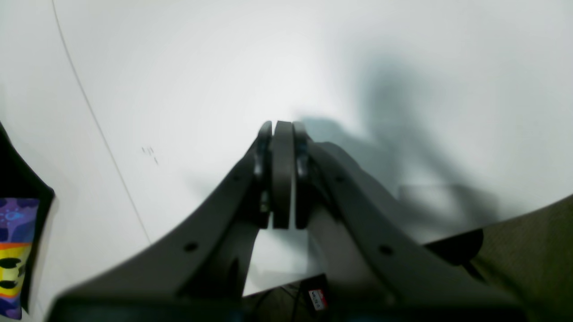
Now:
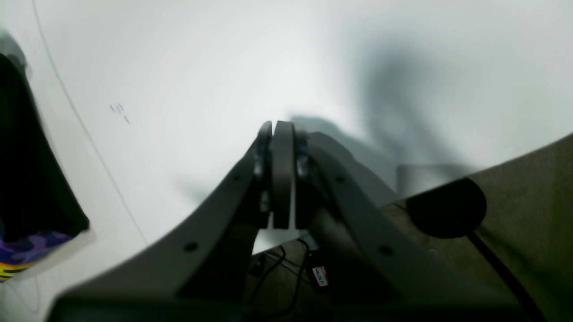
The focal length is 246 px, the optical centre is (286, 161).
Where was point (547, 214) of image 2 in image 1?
[541, 246]
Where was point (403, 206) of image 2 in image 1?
hidden
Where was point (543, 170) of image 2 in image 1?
hidden
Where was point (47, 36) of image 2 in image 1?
[89, 84]
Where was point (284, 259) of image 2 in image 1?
hidden
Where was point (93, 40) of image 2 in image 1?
[132, 91]
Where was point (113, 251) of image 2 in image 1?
hidden
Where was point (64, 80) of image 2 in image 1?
[101, 123]
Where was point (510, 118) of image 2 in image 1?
[495, 189]
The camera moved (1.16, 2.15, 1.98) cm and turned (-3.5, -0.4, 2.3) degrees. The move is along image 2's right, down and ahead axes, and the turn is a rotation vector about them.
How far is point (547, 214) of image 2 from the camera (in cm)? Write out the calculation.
Match in image 1: (541, 246)
Lens distortion: small
Corrected for the turn = (541, 246) rotated by (3.5, 0.4, -2.3) degrees = (543, 220)
Disparity in y = 220 - 214 = 6 px, too small to triangulate
Depth ~ 71.1 cm
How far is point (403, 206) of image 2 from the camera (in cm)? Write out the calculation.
Match in image 1: hidden, so can't triangulate
Depth ~ 81.0 cm
